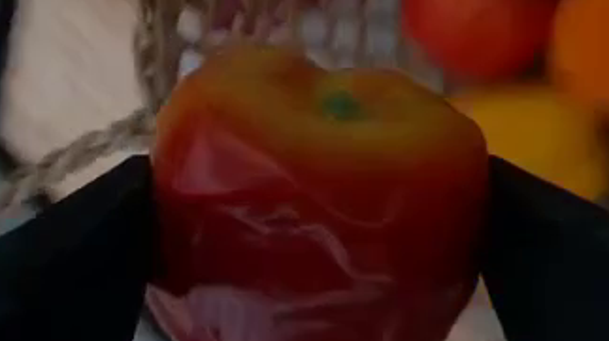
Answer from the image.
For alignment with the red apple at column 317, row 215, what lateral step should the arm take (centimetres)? 0.3 cm left
